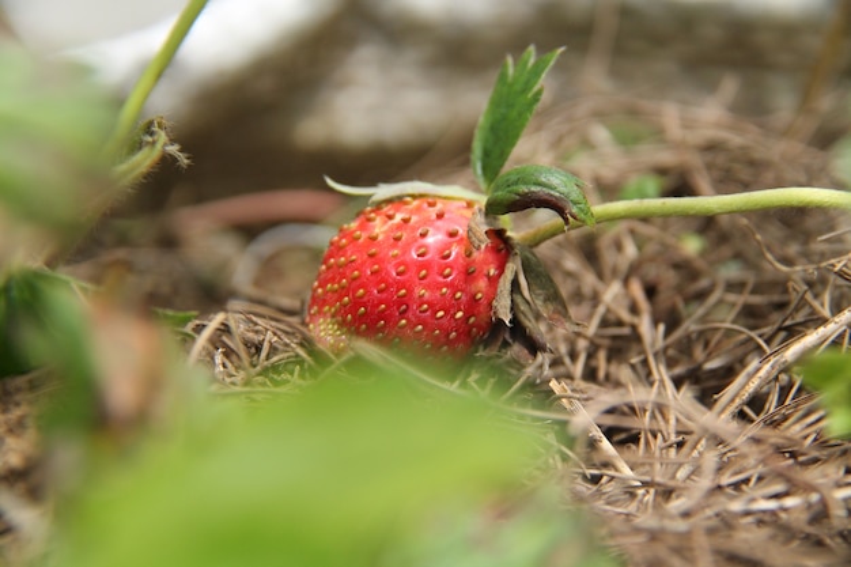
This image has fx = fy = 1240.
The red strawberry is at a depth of 0.18m.
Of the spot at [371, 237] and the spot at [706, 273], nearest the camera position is the spot at [371, 237].
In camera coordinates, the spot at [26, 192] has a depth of 0.14m.
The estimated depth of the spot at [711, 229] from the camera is 0.24m.
